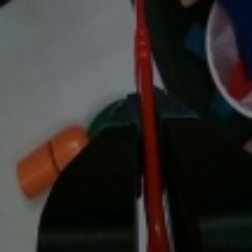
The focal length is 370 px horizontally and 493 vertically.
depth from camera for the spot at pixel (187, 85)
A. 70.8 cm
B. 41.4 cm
B
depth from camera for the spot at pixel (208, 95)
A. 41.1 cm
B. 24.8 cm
A
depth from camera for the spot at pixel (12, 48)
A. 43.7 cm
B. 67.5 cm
A
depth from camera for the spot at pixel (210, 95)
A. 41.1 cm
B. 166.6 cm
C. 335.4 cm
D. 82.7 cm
A
